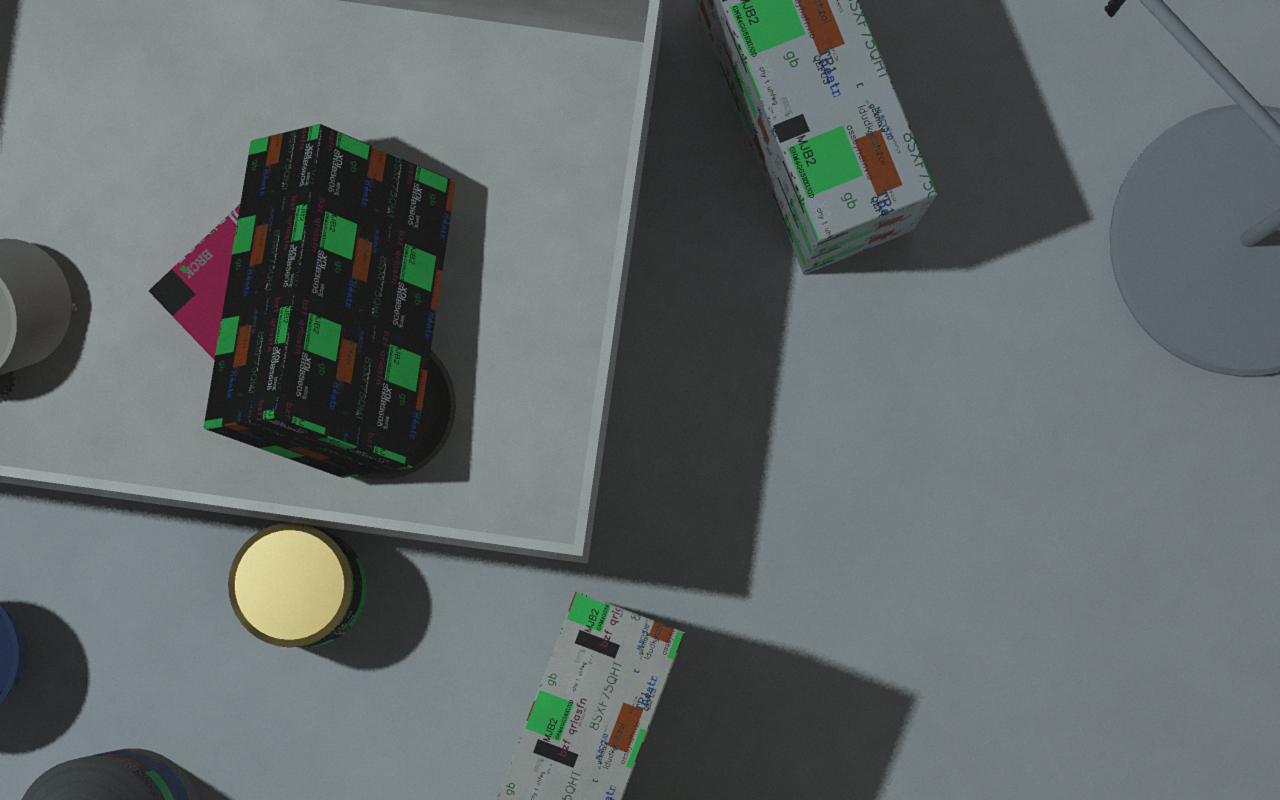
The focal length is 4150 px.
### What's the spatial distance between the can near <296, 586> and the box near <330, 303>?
15 centimetres.

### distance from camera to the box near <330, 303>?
221 centimetres.

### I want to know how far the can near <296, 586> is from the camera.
220 centimetres.

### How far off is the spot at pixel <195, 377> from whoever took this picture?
233 centimetres.

